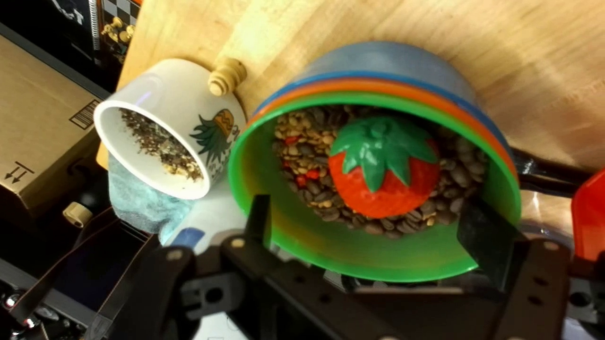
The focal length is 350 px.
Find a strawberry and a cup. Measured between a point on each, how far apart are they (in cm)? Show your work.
Strawberry: at (383, 159), depth ≈ 13.1 cm
Cup: at (168, 96), depth ≈ 19.6 cm
Gap across the image ≈ 11.3 cm
Depth gap = 19.6 − 13.1 = 6.5 cm
Straight-line distance = √(gap across the image² + depth gap²) = √(11.3² + 6.5²) = 13.0 cm
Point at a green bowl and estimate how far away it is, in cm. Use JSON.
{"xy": [425, 256], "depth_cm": 17.3}
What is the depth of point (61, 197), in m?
0.80
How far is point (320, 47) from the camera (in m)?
0.18
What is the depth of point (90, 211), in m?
0.75
